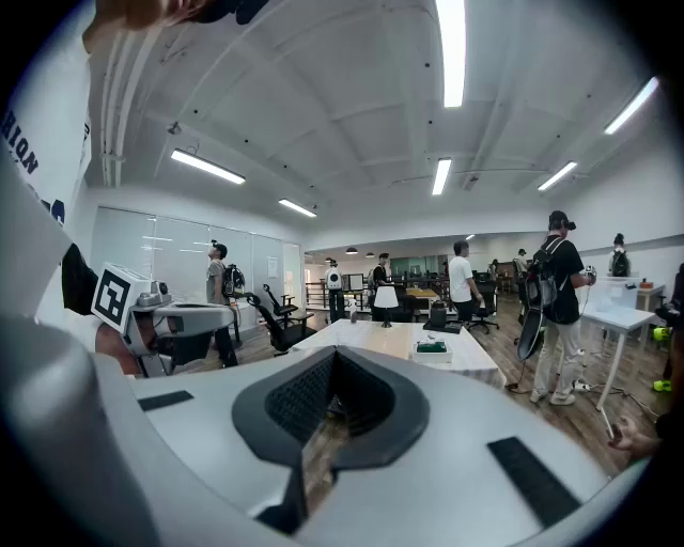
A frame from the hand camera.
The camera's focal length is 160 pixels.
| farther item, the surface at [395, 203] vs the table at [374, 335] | surface at [395, 203] |
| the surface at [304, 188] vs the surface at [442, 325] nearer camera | surface at [442, 325] |
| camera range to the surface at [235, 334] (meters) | 2.8 |
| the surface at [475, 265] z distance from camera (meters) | 4.8 |
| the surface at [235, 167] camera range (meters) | 2.8 |
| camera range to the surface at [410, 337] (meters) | 1.1 |
